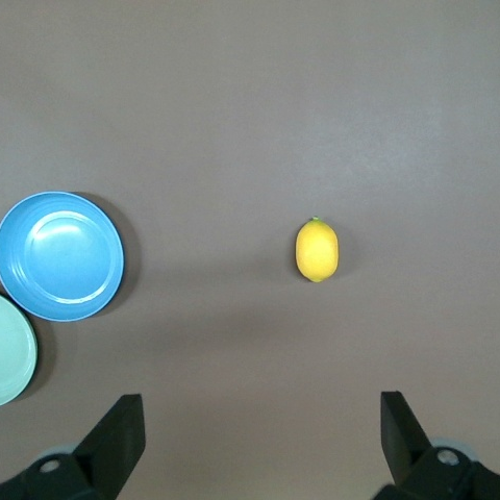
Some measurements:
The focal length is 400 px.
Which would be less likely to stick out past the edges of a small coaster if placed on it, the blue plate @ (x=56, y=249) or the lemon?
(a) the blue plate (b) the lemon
b
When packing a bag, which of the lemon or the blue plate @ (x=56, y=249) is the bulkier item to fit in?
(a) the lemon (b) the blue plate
b
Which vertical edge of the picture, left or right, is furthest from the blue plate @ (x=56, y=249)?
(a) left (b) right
b
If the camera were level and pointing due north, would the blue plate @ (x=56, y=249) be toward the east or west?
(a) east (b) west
b
